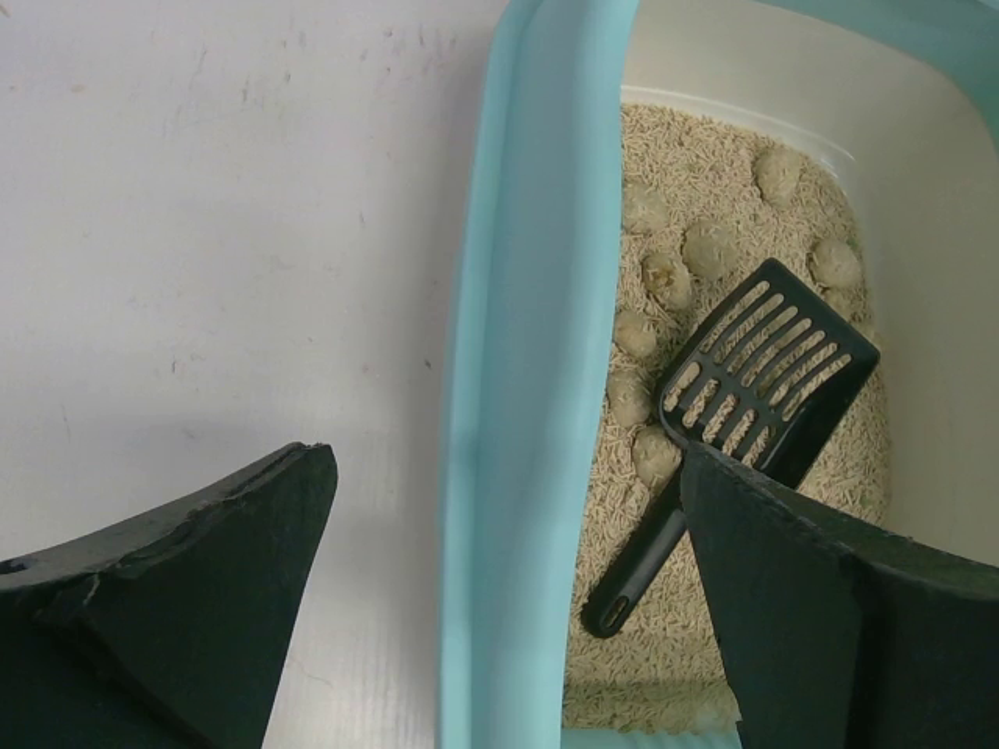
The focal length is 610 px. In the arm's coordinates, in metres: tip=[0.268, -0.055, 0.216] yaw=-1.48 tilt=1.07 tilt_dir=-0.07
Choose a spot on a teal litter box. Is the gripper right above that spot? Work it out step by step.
Teal litter box: pixel (882, 86)
Spot straight below the gripper: (403, 473)
Offset right in the image ≈ 0.290 m
Offset up in the image ≈ 0.248 m
Image right, in the arm's axes = (cos(yaw), sin(yaw)) = (cos(-1.48), sin(-1.48)) = (0.091, -0.996)
Image up, in the arm's axes = (-sin(yaw), cos(yaw)) = (0.996, 0.091)
Move = offset right * image right + offset up * image up = 0.290 * (0.091, -0.996) + 0.248 * (0.996, 0.091) = (0.273, -0.266) m
Target = tip + move = (0.268, -0.055) + (0.273, -0.266) = (0.541, -0.321) m
Distance to move = sqrt(0.273^2 + (-0.266)^2) = 0.381 m
Lined up (within 0.02 m)? 0.381 >= 0.02, so no
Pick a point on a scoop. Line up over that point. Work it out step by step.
Scoop: pixel (760, 386)
Spot straight below the gripper: (403, 473)
Offset right in the image ≈ 0.208 m
Offset up in the image ≈ 0.053 m
Image right, in the arm's axes = (cos(yaw), sin(yaw)) = (cos(-1.48), sin(-1.48)) = (0.091, -0.996)
Image up, in the arm's axes = (-sin(yaw), cos(yaw)) = (0.996, 0.091)
Move = offset right * image right + offset up * image up = 0.208 * (0.091, -0.996) + 0.053 * (0.996, 0.091) = (0.072, -0.202) m
Target = tip + move = (0.268, -0.055) + (0.072, -0.202) = (0.340, -0.257) m
Distance to move = sqrt(0.072^2 + (-0.202)^2) = 0.214 m
Lined up before moving (within 0.02 m)? 0.214 >= 0.02, so no
